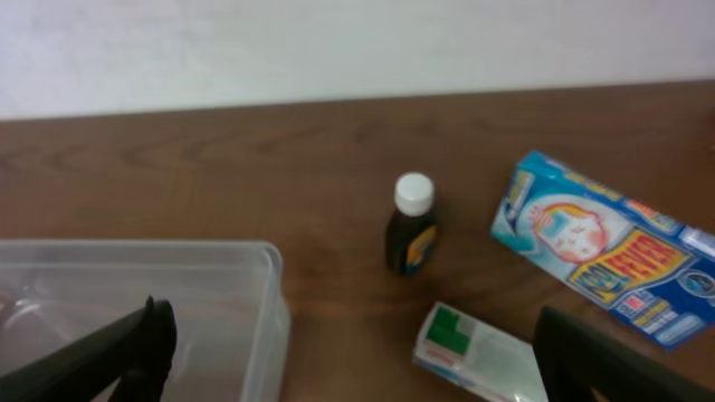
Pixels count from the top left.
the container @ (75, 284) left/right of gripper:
left
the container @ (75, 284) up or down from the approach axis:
down
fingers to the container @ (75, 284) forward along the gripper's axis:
0.220 m
